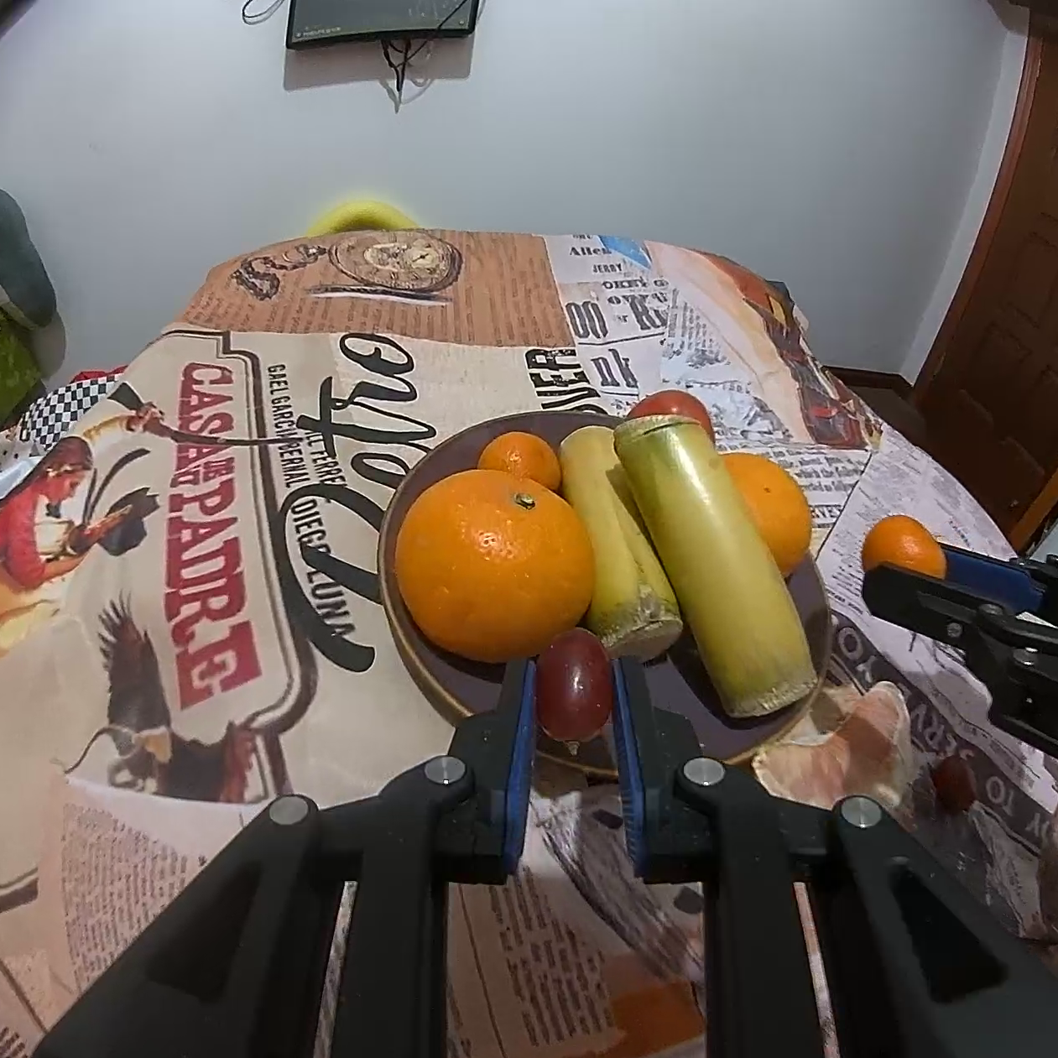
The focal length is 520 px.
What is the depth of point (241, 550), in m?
0.187
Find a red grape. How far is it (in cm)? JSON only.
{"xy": [574, 687], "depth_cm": 11.6}
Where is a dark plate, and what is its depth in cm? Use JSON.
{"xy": [461, 687], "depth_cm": 15.7}
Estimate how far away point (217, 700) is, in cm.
14.4
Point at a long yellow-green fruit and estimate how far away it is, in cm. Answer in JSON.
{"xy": [723, 573], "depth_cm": 16.7}
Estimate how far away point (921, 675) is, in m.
0.214
